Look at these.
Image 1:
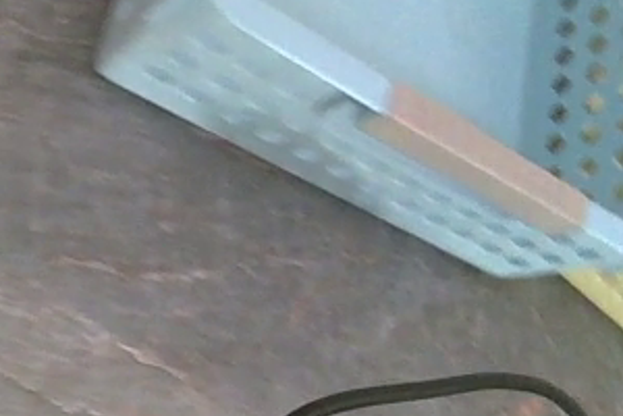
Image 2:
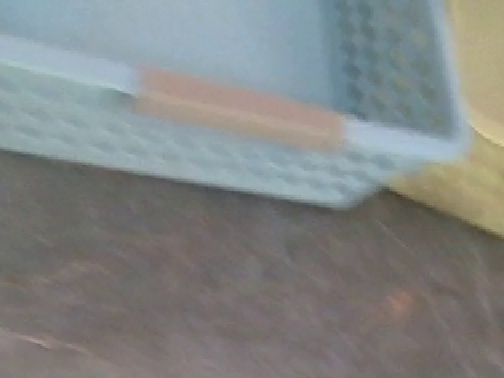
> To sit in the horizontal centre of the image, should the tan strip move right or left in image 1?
left
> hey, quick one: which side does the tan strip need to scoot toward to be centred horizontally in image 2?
right
